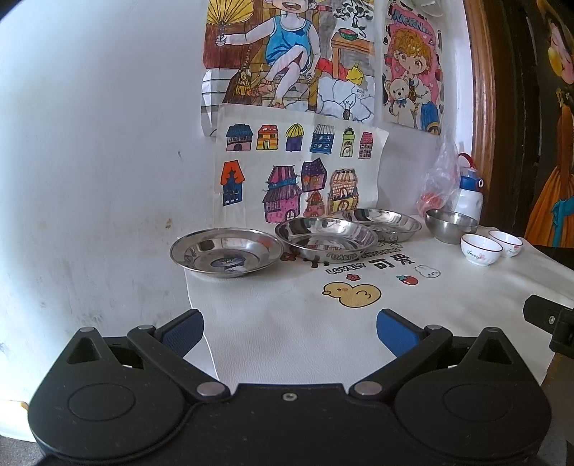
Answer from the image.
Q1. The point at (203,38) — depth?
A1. approx. 0.33 m

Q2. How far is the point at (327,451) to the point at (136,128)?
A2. approx. 0.46 m

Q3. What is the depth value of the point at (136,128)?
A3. approx. 0.35 m

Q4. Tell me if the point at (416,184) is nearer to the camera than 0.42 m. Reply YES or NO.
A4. NO

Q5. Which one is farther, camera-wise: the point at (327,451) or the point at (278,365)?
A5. the point at (278,365)

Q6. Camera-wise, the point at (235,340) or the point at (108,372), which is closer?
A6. the point at (108,372)

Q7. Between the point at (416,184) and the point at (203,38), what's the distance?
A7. approx. 0.61 m

